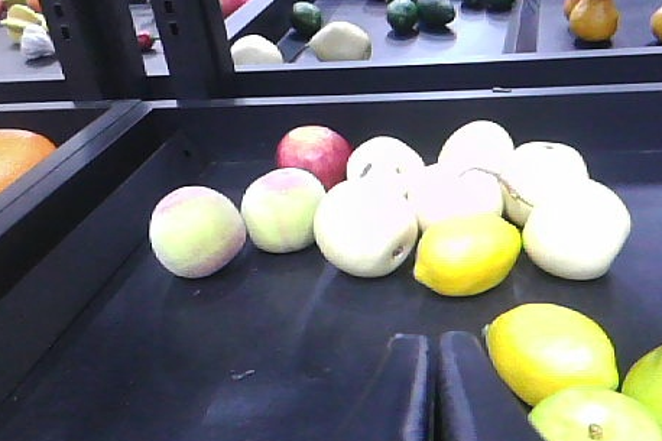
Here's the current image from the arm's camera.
### how much left or right till im lined up with the lemon @ <464, 256>
Use centimeters.
right 3.3 centimetres

### How far forward is the lemon @ <464, 256>, measured from the fingertips along where the gripper points in centimeters?
39.7 centimetres

